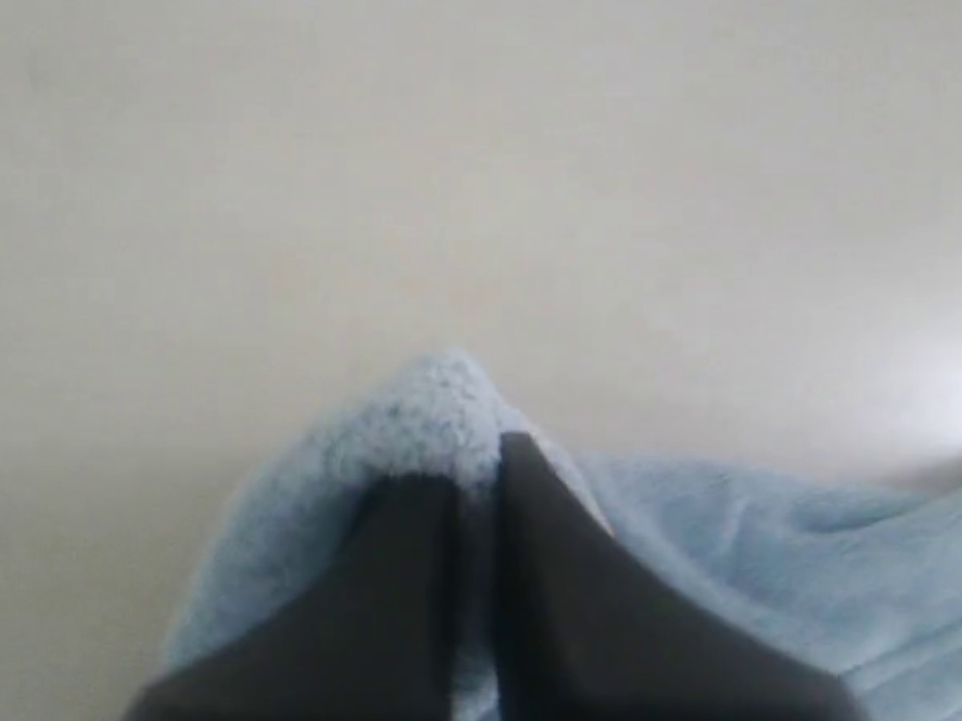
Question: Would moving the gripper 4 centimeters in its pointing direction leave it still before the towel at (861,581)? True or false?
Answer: true

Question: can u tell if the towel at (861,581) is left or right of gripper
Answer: It's right for the towel at (861,581).

